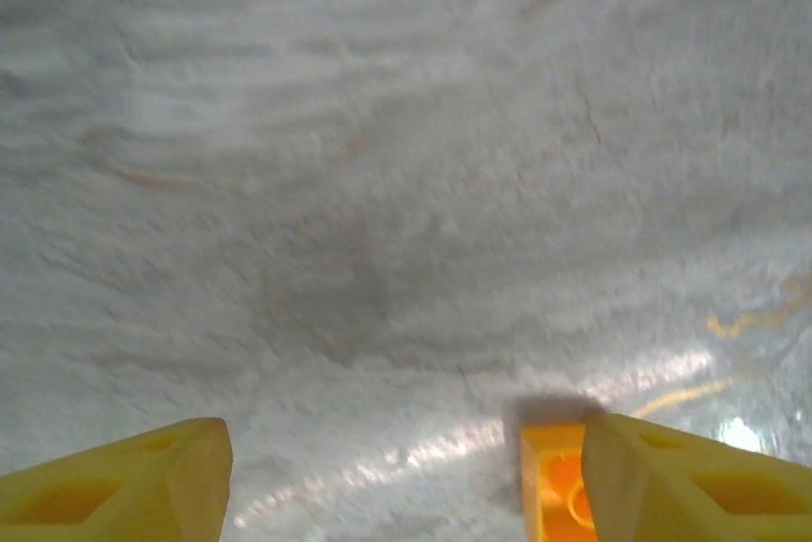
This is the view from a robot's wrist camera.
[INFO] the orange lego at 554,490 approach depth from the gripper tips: 3.4 centimeters
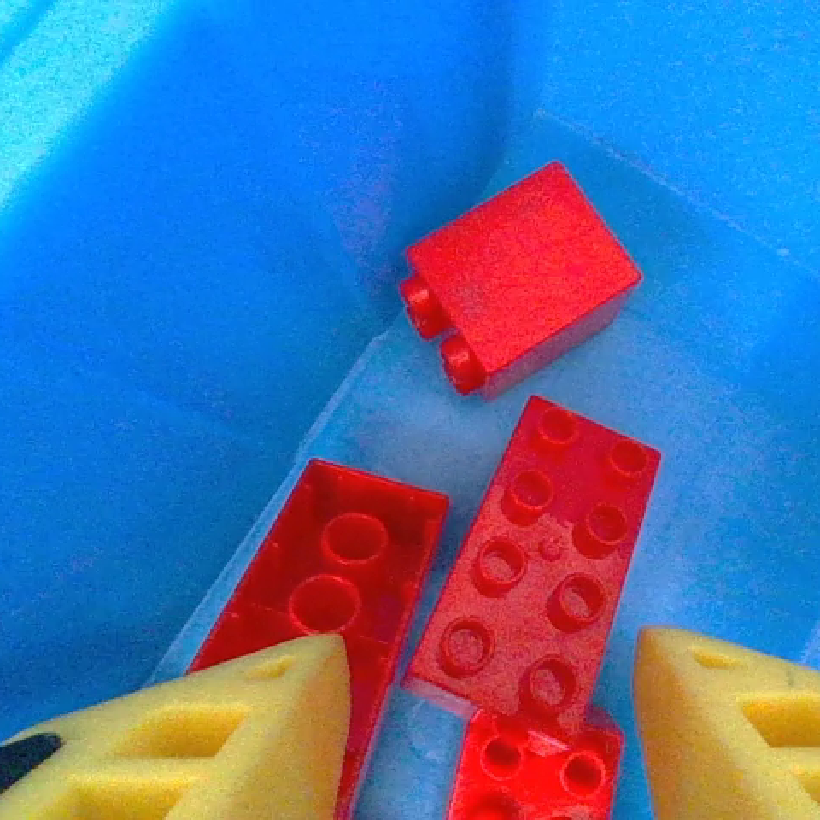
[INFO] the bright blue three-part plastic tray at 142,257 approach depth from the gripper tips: 0.8 centimeters
